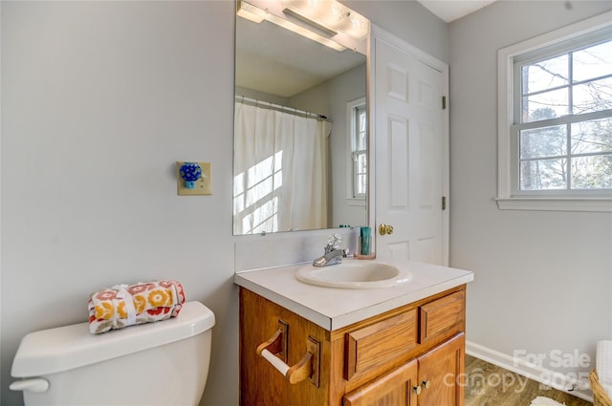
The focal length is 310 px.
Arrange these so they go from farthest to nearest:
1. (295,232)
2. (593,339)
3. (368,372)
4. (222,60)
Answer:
(593,339) → (295,232) → (222,60) → (368,372)

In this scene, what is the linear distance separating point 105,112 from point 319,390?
107cm

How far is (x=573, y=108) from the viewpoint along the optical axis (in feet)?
5.91

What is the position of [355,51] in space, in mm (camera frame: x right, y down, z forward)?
(266, -822, 1664)

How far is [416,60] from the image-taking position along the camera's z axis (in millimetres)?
2029

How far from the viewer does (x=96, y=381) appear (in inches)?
30.9

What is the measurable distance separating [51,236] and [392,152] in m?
1.65

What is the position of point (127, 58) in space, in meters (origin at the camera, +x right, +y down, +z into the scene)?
(-0.59, -0.48, 1.02)

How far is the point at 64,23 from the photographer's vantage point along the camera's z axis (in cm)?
93

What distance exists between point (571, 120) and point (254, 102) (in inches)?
72.3

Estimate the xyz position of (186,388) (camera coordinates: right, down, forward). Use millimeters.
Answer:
(-355, 554, 919)

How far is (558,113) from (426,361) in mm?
1728

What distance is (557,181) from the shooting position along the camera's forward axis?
184cm

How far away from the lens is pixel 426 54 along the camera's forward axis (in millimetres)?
2080

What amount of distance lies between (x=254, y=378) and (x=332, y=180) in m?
0.96

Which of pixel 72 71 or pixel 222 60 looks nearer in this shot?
pixel 72 71

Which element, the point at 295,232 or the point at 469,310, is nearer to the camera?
the point at 295,232

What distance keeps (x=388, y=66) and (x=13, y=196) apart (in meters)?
1.82

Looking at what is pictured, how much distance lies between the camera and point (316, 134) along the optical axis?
1.55m

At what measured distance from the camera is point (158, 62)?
1079mm

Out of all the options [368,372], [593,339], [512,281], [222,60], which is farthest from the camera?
[512,281]

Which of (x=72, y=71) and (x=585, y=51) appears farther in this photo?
(x=585, y=51)

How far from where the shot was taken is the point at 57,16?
0.92 meters
